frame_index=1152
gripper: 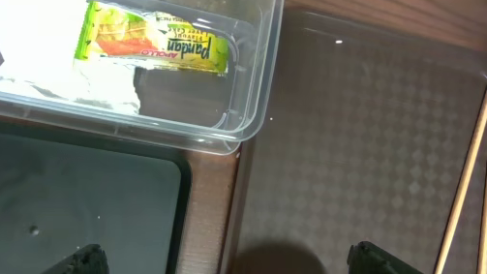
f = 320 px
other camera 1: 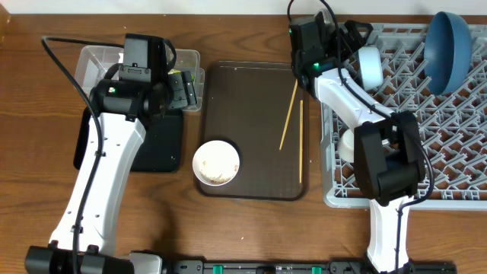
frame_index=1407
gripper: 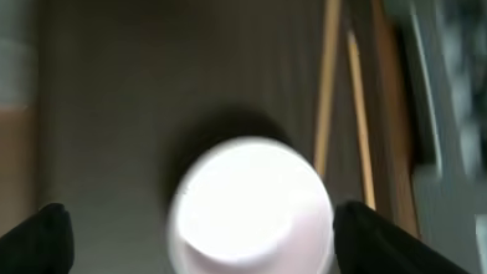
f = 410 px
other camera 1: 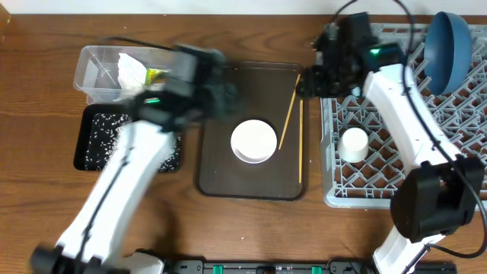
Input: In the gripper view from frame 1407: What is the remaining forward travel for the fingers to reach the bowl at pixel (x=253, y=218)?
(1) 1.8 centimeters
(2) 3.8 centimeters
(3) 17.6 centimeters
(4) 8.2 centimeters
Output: 3
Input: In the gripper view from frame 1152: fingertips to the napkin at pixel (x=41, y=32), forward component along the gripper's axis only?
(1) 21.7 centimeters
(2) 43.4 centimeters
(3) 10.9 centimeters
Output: 1
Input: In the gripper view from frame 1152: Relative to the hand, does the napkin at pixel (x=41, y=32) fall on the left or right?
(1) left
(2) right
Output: 1
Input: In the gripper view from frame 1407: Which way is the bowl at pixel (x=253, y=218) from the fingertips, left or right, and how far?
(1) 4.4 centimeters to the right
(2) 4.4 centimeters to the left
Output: 1
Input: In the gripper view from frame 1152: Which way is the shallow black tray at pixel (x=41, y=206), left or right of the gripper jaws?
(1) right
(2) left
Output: 2
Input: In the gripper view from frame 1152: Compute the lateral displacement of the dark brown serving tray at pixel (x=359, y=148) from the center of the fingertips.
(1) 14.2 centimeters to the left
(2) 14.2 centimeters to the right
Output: 2
